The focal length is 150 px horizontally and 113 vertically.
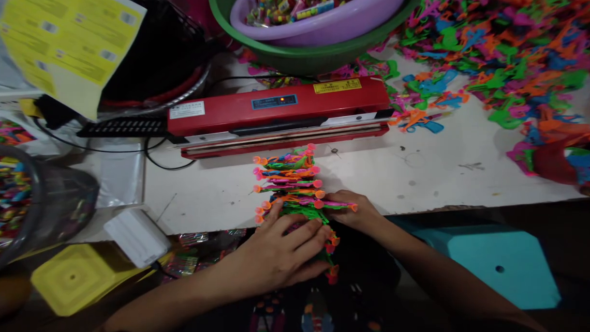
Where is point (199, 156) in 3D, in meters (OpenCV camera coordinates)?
(-0.203, -0.027, 0.324)

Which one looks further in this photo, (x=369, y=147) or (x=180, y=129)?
(x=369, y=147)

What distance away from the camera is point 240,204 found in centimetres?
34.9

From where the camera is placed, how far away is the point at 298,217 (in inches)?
7.87

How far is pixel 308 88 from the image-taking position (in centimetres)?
29.8

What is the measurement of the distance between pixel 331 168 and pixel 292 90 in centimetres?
23.0

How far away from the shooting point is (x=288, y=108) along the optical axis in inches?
11.61

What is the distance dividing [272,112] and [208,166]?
23.2 cm

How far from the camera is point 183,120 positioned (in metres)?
0.30

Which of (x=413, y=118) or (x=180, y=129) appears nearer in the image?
(x=180, y=129)

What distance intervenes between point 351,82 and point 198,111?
1.007 feet

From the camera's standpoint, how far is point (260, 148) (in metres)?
0.32

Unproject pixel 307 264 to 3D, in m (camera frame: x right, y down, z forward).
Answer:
(0.015, 0.161, 0.189)

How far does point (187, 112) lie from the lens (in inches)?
11.80

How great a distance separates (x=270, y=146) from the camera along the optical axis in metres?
0.32

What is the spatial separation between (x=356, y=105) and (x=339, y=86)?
57 millimetres

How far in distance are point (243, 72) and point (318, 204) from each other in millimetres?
487

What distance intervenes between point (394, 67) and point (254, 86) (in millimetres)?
361

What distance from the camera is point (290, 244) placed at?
16.5 cm

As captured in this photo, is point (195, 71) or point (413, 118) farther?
point (413, 118)

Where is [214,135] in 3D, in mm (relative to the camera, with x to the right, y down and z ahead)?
(-147, -73, 279)
